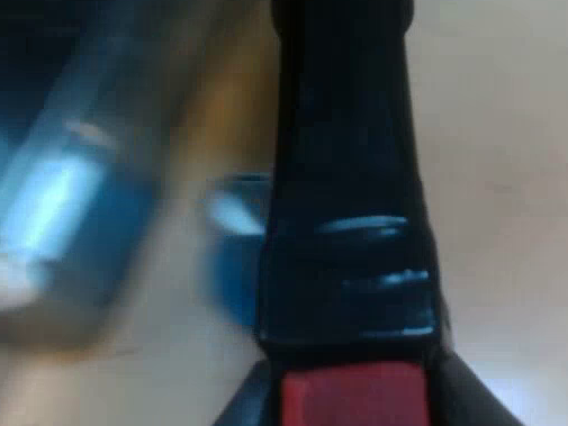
How far from the camera would you say the holder @ <348, 190> is?
A: 16.4 cm
B: 10.3 cm
-> B
what is distance of the point at <33, 177> to the camera
A: 22.7 cm
B: 8.9 cm
C: 14.2 cm
D: 36.1 cm
-> A
From where this photo was taken, how far away is the point at <544, 12>?
A: 29.8 cm
B: 46.6 cm
-> A
Which is nearer in depth, the point at <407, 198> or the point at <452, 208>?
A: the point at <407, 198>
B: the point at <452, 208>
-> A
depth from camera for the point at <510, 233>
A: 43.2 cm
B: 26.1 cm
-> B
Estimate how far the holder @ <348, 190> lies from the point at <551, 6> in the physical scene.
A: 11.7 cm
B: 24.0 cm
-> B
How far is the point at <551, 6> from me, looking through this camera?
A: 85.6 cm
B: 50.6 cm
C: 29.9 cm
D: 144.7 cm
-> C
Checking: how far is the point at <476, 234> from my camera right now?
A: 26.3 cm
B: 3.4 cm
C: 6.7 cm
D: 13.3 cm
-> A
